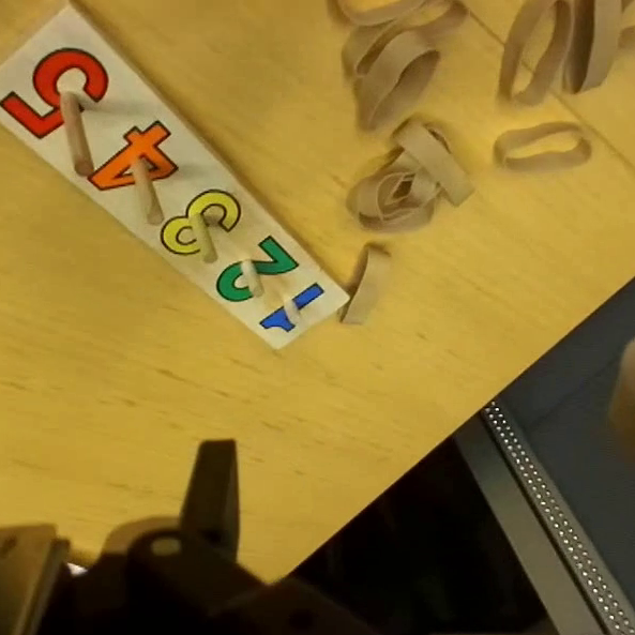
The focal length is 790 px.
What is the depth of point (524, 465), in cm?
59.9
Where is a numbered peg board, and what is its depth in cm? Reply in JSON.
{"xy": [65, 60], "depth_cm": 29.6}
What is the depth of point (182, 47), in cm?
31.8
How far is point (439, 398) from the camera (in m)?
0.56
